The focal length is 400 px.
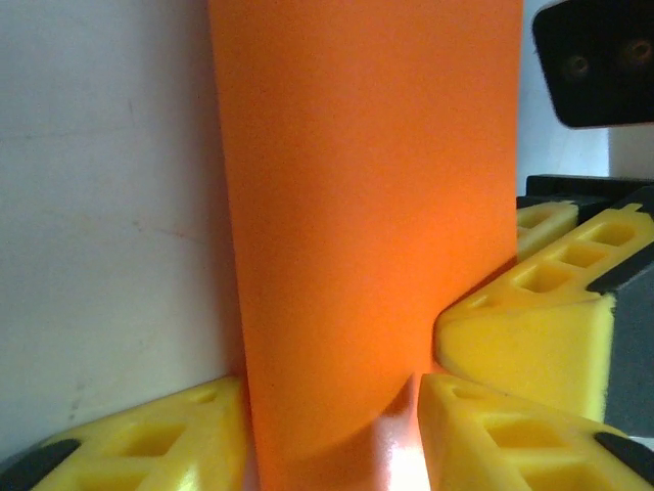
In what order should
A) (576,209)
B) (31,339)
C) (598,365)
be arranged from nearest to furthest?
(31,339) → (598,365) → (576,209)

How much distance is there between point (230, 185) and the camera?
71mm

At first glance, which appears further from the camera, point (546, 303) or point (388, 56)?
point (546, 303)

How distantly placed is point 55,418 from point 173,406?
0.73 inches

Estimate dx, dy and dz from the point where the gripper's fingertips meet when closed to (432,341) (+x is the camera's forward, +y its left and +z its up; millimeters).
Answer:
(8, -25, 11)

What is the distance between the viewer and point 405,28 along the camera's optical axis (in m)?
0.07

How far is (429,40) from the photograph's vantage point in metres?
0.08

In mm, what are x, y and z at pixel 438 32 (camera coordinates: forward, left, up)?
(80, -22, 42)

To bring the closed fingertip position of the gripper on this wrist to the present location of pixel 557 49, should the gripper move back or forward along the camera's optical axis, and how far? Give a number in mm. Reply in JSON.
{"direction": "forward", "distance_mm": 38}

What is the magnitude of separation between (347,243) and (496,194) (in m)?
0.05

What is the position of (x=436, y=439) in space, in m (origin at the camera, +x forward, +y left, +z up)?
(0.077, -0.021, -0.038)

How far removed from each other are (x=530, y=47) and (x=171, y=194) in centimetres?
15.9

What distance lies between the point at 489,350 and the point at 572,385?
0.02 metres

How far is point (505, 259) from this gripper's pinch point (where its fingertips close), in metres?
0.06

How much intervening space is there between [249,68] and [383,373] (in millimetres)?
63

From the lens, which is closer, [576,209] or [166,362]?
[166,362]

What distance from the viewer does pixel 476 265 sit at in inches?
4.13

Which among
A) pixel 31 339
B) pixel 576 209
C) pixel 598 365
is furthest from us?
pixel 576 209

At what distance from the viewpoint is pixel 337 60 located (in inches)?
2.48

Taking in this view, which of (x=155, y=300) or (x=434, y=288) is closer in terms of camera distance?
(x=155, y=300)

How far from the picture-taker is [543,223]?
12.3 cm

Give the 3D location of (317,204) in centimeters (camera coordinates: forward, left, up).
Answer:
(6.7, 0.2, 0.7)

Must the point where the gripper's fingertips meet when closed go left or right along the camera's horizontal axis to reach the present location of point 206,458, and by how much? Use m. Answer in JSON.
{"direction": "left", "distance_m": 0.021}

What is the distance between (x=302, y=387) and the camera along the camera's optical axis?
0.08 metres

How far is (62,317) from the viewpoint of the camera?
2.46 inches

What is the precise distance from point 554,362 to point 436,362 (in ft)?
0.09

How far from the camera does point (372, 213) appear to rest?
0.07m
